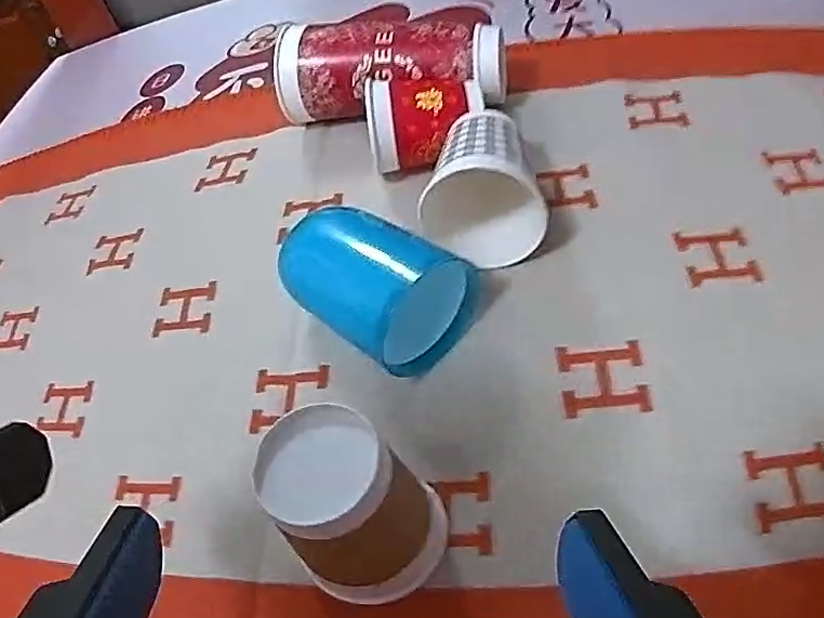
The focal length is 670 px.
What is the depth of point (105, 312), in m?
0.487
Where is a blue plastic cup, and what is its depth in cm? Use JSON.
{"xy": [393, 292], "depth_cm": 33.5}
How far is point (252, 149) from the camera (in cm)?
55.6
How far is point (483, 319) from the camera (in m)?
0.384
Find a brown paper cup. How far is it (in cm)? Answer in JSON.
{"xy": [362, 522], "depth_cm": 25.3}
